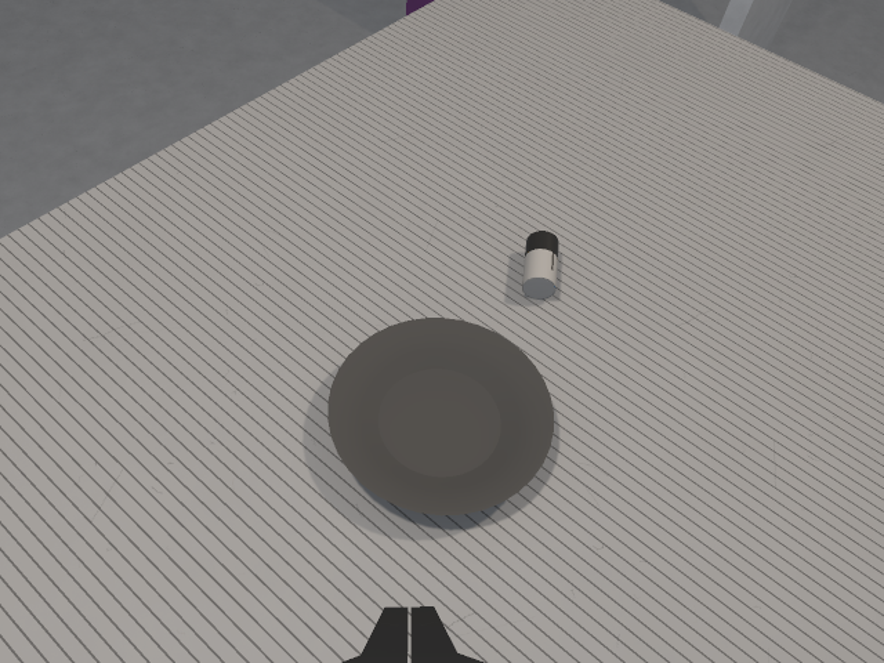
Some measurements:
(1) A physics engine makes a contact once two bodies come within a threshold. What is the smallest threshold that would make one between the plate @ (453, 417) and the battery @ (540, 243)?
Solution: 5.7 centimetres.
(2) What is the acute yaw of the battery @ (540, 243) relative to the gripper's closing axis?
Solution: 80 degrees.
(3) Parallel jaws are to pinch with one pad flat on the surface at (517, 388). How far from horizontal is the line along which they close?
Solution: 60 degrees.
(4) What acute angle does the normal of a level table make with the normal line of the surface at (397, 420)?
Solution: 0 degrees.
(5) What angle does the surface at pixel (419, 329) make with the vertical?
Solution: 61 degrees.
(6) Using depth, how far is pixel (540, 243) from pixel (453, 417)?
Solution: 16.2 centimetres.
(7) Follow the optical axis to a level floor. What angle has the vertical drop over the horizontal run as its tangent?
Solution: 53 degrees.
